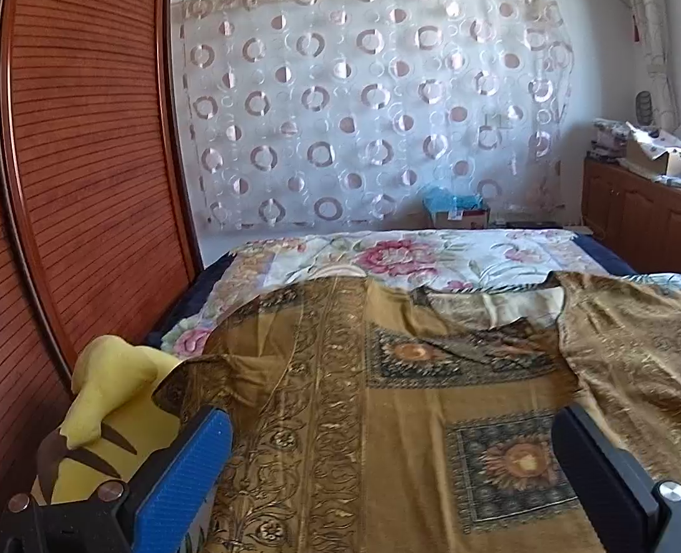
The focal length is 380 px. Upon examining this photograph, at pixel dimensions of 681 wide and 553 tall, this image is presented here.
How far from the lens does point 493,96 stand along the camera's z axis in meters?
1.756

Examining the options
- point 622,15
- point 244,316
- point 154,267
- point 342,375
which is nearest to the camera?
point 342,375

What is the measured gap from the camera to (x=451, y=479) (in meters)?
0.212

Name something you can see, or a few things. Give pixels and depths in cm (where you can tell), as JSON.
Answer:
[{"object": "wooden wardrobe", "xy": [26, 196]}, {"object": "yellow plush toy", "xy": [107, 421], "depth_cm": 40.9}, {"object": "floral cover", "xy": [431, 259], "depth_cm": 122.1}, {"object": "mustard-gold patterned shirt", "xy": [413, 446], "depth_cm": 24.0}]

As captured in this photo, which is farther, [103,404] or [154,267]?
[154,267]

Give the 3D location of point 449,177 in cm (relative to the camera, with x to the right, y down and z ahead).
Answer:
(57.6, -53.7, 197.3)

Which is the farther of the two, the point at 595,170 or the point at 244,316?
the point at 595,170

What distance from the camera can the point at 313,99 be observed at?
1.840 metres

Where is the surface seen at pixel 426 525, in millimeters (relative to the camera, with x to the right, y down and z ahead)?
(46, 143, 184)

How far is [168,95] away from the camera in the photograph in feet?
3.482

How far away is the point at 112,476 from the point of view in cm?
34.5

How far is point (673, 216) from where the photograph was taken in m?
1.158

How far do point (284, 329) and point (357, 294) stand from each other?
8.9cm

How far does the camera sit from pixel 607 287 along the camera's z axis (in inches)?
15.95

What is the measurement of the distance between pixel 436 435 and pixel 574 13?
2.355 m

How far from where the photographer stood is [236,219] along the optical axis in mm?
2118

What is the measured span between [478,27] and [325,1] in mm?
793

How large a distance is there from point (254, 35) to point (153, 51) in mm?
959
